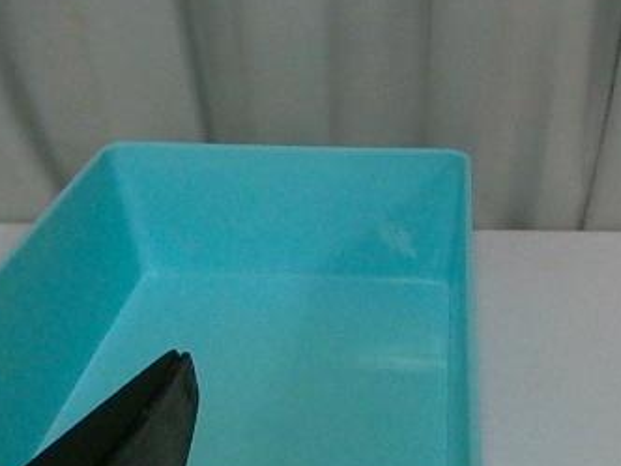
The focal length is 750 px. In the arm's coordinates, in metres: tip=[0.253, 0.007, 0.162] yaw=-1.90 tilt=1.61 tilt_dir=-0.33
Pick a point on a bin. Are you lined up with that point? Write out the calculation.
Bin: at (466, 304)
Spot straight below the gripper: below the image
Error right in the image ≈ 0.018 m
Error up in the image ≈ 0.212 m
Image right, in the arm's axes = (cos(yaw), sin(yaw)) = (cos(-1.90), sin(-1.90)) = (-0.323, -0.946)
Image up, in the arm's axes = (-sin(yaw), cos(yaw)) = (0.946, -0.323)
Move = error right * image right + error up * image up = 0.018 * (-0.323, -0.946) + 0.212 * (0.946, -0.323) = (0.195, -0.086) m
Goal = tip + move = (0.253, 0.007) + (0.195, -0.086) = (0.448, -0.079) m
Distance to move = sqrt(0.195^2 + (-0.086)^2) = 0.213 m
Lined up (within 0.02 m)? 0.213 >= 0.02, so no
